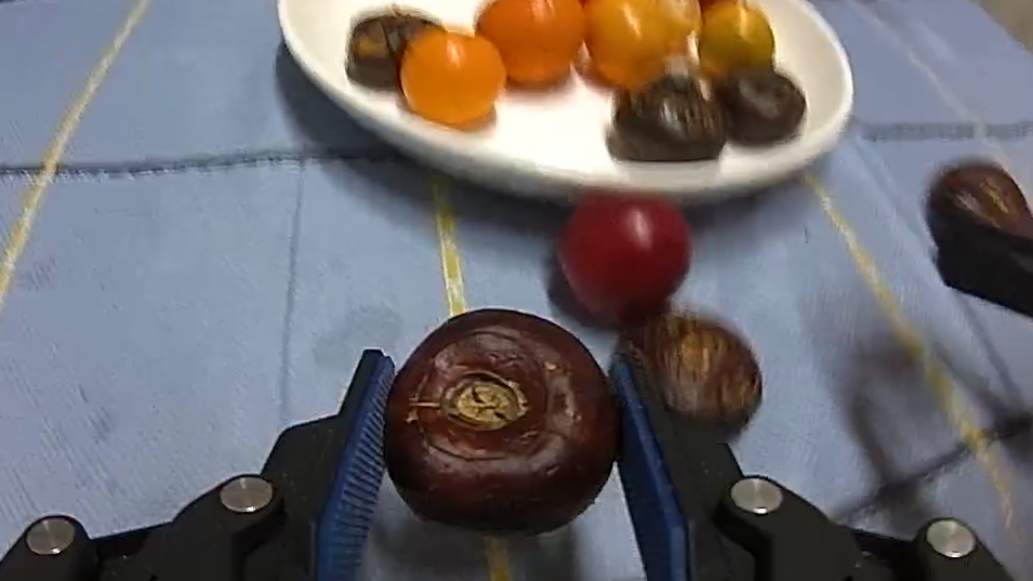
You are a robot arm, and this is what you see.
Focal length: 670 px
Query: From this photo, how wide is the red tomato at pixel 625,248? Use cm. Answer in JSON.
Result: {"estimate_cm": 3.7}
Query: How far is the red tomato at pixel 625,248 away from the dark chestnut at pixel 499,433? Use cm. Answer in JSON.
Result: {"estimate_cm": 8.5}
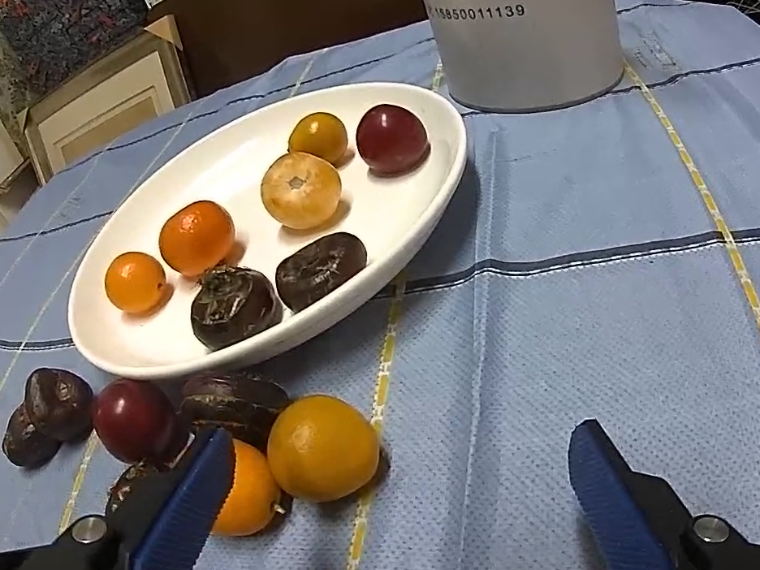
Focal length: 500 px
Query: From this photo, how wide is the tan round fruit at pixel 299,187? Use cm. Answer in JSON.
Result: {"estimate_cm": 4.3}
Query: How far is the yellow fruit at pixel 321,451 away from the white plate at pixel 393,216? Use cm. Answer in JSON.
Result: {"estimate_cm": 14.5}
